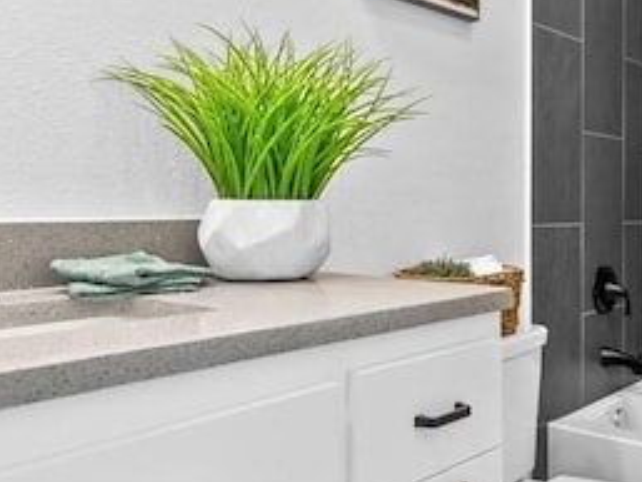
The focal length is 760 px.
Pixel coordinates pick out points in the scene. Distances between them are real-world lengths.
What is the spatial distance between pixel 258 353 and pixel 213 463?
114 millimetres

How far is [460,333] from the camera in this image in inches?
44.1

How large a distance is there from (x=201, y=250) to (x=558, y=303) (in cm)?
131

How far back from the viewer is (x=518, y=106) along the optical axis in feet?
7.14

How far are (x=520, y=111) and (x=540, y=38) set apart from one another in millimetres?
245

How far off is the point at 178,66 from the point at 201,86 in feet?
0.35

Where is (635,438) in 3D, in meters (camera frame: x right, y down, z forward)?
(1.01, 0.64, 2.31)

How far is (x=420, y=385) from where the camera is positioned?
1.04 m

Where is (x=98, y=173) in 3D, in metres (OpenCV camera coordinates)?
(-0.34, -0.11, 1.32)

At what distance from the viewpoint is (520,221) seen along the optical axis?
7.18ft

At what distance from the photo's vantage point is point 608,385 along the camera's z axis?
8.24 ft

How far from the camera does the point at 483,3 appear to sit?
6.75ft

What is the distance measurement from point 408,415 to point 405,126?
0.98 metres

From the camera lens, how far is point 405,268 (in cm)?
175

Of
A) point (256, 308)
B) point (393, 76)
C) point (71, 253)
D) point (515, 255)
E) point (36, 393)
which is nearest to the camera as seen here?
point (36, 393)

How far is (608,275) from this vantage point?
97.3 inches

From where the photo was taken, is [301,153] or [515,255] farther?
[515,255]

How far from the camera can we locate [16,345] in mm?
771

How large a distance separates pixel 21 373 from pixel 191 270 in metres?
0.56

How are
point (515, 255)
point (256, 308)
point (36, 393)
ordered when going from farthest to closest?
point (515, 255)
point (256, 308)
point (36, 393)

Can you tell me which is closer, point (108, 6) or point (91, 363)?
point (91, 363)

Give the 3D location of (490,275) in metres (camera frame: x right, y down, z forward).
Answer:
(0.40, 0.08, 1.72)

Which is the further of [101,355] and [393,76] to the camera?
[393,76]
